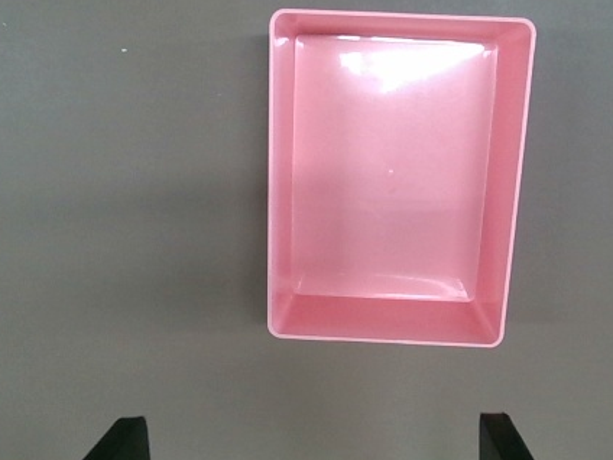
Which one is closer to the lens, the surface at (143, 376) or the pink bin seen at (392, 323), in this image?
The pink bin seen at (392, 323)

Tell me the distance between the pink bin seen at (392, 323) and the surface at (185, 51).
About 37.1 cm

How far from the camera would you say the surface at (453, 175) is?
About 61.8 cm

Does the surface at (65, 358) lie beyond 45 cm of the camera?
Yes

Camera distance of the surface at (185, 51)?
About 61.6 cm

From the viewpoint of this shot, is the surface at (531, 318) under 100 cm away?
Yes

